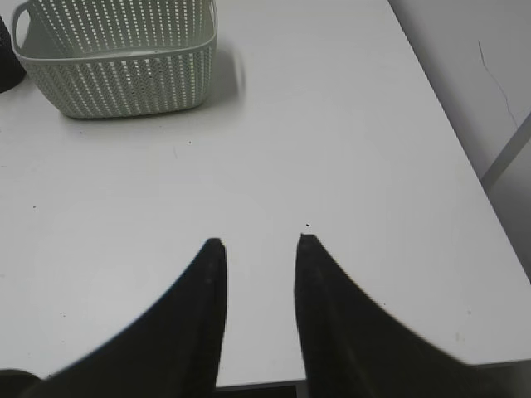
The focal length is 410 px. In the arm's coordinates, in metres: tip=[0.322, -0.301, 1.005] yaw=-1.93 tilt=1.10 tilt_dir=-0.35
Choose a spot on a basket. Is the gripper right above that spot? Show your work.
Basket: pixel (104, 58)
Where the gripper would land: below the image
Error right in the image ~ -0.148 m
Error up in the image ~ 0.285 m
Image right, in the arm's axes = (cos(yaw), sin(yaw)) = (cos(-1.93), sin(-1.93)) = (-0.352, -0.936)
Image up, in the arm's axes = (-sin(yaw), cos(yaw)) = (0.936, -0.352)
Move = error right * image right + error up * image up = -0.148 * (-0.352, -0.936) + 0.285 * (0.936, -0.352) = (0.319, 0.038) m
Goal = tip + move = (0.322, -0.301) + (0.319, 0.038) = (0.641, -0.263) m
Length of the move = sqrt(0.319**2 + 0.038**2) = 0.321 m
Lined up (within 0.02 m)? 0.321 >= 0.02, so no
